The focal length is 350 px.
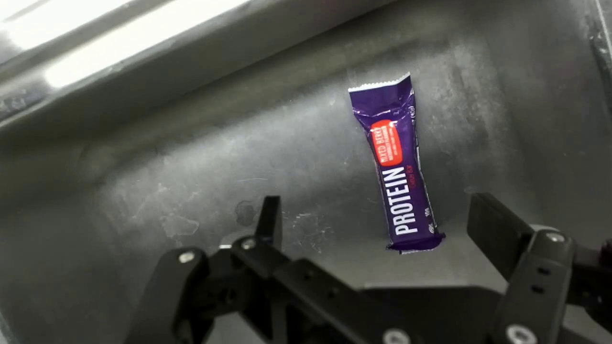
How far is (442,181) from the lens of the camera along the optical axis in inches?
11.39

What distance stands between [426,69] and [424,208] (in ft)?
0.359

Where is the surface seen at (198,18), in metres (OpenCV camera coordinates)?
(-0.054, -0.073, 0.170)

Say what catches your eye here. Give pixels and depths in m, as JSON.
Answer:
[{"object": "bar", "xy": [398, 186], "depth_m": 0.277}]

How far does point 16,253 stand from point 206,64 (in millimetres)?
183

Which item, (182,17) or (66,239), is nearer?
(182,17)

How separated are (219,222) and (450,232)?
20.4cm

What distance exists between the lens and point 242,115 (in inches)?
11.72

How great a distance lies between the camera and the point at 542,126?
0.222 meters

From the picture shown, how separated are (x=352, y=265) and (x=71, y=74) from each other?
0.252 metres

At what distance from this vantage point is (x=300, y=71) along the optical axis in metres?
0.284

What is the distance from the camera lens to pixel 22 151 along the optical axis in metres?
0.232

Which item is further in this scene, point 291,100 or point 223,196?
point 223,196

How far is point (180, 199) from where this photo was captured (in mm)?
320

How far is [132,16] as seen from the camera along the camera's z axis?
0.549 feet

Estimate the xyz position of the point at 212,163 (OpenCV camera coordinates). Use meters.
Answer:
(-0.086, -0.004, 0.310)

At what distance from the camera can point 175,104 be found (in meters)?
0.294

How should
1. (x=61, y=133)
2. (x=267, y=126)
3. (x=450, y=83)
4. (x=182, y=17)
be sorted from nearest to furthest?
(x=182, y=17)
(x=61, y=133)
(x=450, y=83)
(x=267, y=126)
